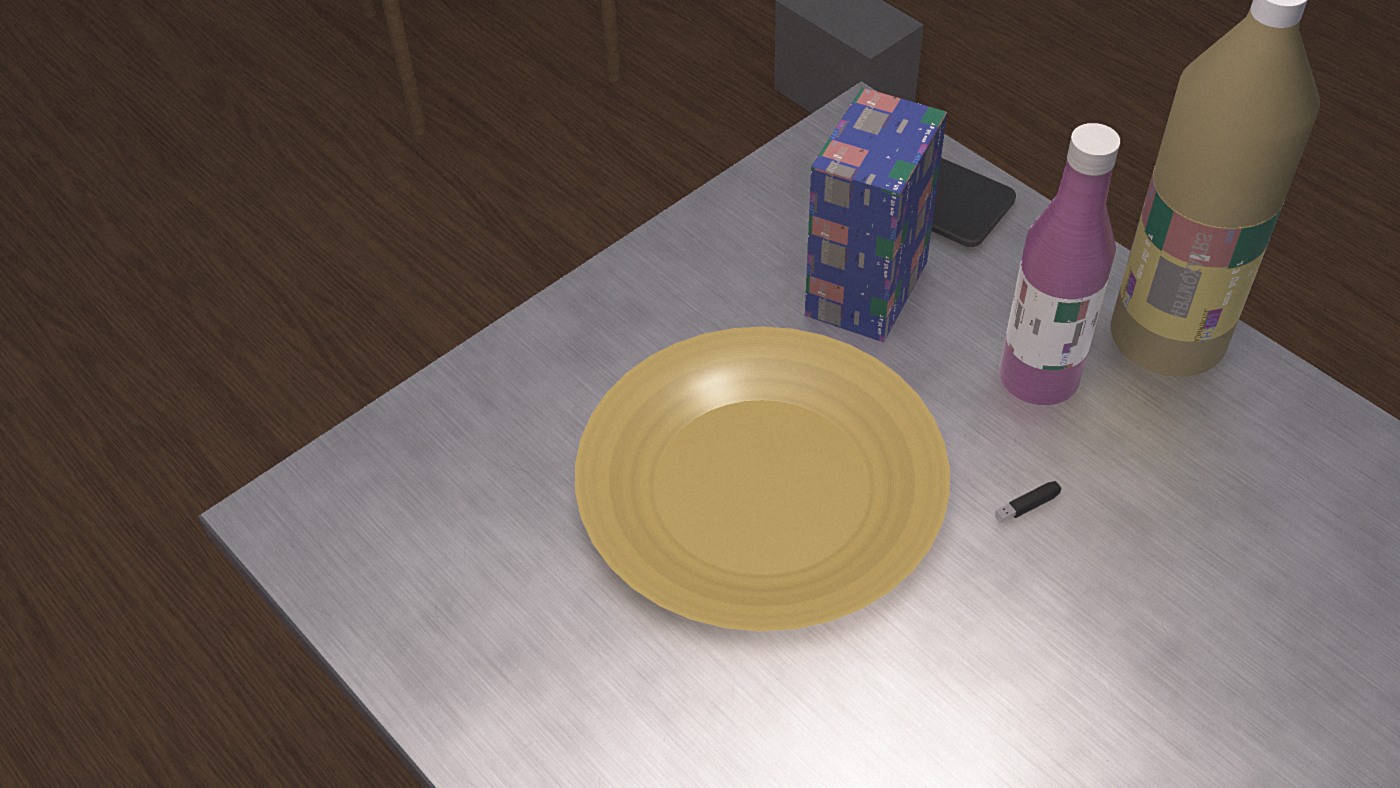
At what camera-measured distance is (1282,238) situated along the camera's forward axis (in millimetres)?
2480

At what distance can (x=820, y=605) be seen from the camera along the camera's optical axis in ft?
3.174

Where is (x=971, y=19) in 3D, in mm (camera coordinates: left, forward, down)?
(-527, 2872, -727)

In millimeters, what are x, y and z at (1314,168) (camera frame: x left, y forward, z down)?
(-1074, 2585, -394)

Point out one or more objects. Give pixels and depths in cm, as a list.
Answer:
- box [872,212]: 103.5 cm
- plate [762,478]: 105.0 cm

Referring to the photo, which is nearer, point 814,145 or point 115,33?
point 814,145

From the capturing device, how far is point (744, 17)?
2895 mm

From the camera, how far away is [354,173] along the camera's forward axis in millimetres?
2640

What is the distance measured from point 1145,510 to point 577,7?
2.151 meters

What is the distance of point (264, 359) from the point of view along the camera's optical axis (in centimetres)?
236.9

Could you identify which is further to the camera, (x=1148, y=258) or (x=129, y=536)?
(x=129, y=536)

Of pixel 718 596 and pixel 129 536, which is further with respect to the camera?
pixel 129 536

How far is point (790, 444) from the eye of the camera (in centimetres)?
106.8

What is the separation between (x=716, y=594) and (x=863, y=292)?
0.868 feet

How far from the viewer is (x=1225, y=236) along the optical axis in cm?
98.9

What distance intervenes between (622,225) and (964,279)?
1.425 metres

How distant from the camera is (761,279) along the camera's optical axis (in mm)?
1177

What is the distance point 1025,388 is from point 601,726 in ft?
1.303
